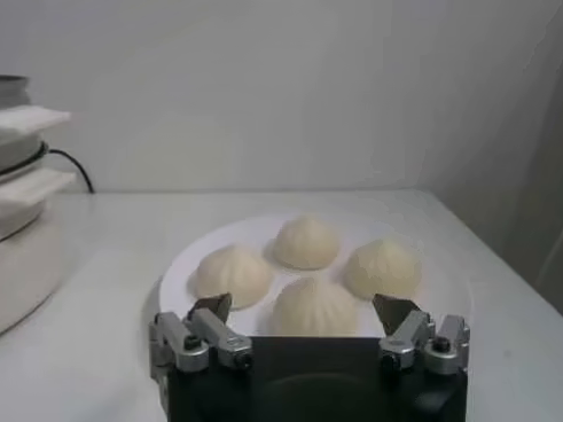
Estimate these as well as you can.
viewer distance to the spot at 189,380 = 0.138 m
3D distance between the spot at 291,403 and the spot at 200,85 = 0.553 m
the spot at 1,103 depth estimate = 0.328 m
